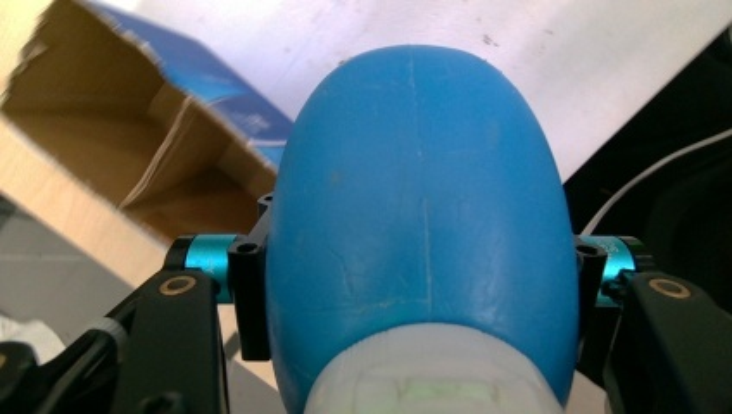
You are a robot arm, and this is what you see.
Q: Tell me if point column 290, row 250 is nearer to the camera than 110 mm. Write 1 for yes and 0 for no.
A: 1
Q: Find the distance between point column 69, row 287 and the camera.
A: 1281 mm
Q: In this picture, how far from the camera is point column 33, row 180?
A: 437 mm
Q: Camera-wise, point column 582, row 225 or point column 116, row 149, which is closer?
A: point column 116, row 149
Q: Estimate depth: point column 622, row 114.
A: 383 mm
Q: Distance of point column 458, row 154 from camera < 52 mm? Write 1 for yes and 0 for no.
A: 0
Q: How long would a straight line from point column 458, row 154 to point column 33, row 180 be?
A: 548 mm
